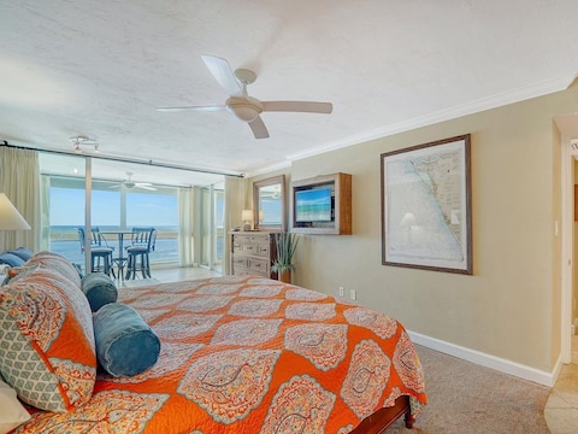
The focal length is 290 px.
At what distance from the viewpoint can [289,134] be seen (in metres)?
3.64

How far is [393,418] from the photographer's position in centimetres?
162

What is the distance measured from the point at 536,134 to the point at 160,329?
3011mm

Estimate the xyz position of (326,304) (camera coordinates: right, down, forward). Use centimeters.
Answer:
(28, 60, 198)

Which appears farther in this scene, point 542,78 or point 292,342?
point 542,78

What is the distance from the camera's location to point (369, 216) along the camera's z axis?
3.49m

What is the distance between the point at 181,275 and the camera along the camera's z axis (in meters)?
7.35

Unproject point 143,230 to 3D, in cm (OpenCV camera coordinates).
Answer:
(-327, 32, 718)

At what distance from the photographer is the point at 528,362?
2.14 meters

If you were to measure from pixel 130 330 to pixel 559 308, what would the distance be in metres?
3.13

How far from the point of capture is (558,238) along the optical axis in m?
2.16

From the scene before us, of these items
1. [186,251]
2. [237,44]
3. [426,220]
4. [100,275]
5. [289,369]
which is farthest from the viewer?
[186,251]

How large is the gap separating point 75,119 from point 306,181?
2695 mm

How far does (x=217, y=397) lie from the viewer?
108cm

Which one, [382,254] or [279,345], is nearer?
[279,345]

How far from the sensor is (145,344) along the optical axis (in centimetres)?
117

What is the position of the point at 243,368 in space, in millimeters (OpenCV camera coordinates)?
(-168, 604, 1186)

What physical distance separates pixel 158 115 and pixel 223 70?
1717 mm

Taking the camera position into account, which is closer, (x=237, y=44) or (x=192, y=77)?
(x=237, y=44)

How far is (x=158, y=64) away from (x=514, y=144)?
112 inches

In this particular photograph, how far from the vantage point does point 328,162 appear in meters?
4.08

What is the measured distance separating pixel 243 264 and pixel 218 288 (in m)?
2.67

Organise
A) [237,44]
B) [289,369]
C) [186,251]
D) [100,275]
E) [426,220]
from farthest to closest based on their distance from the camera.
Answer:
[186,251] → [426,220] → [100,275] → [237,44] → [289,369]
